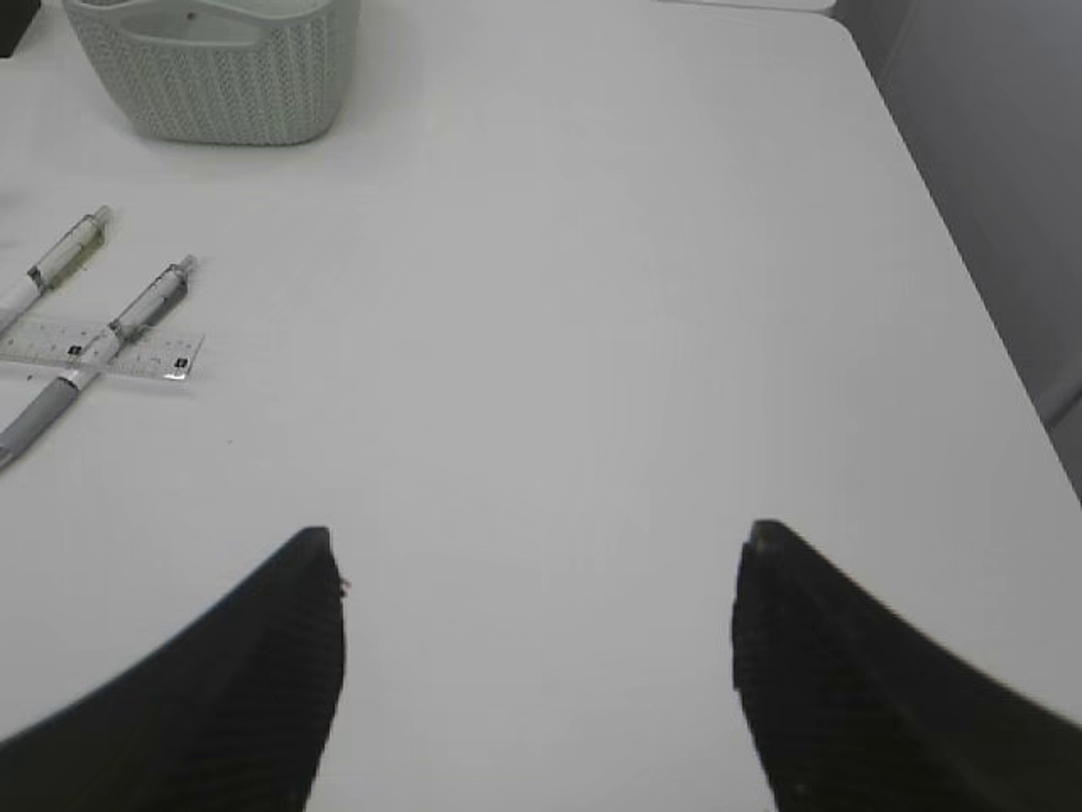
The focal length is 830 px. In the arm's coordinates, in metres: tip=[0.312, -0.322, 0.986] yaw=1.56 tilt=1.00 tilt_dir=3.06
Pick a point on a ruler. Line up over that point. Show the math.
Ruler: at (102, 354)
Where the gripper would land: (462, 773)
Offset right in the picture ≈ -0.176 m
Offset up in the picture ≈ 0.184 m
Picture right, in the arm's axes = (cos(yaw), sin(yaw)) = (cos(1.56), sin(1.56)) = (0.011, 1.000)
Picture up, in the arm's axes = (-sin(yaw), cos(yaw)) = (-1.000, 0.011)
Move = offset right × picture right + offset up × picture up = -0.176 × (0.011, 1.000) + 0.184 × (-1.000, 0.011) = (-0.186, -0.174) m
New position = tip + move = (0.312, -0.322) + (-0.186, -0.174) = (0.126, -0.496) m
Length of the move = √((-0.186)² + (-0.174)²) = 0.255 m
Already lined up (within 0.02 m)? 0.255 ≥ 0.02, so no
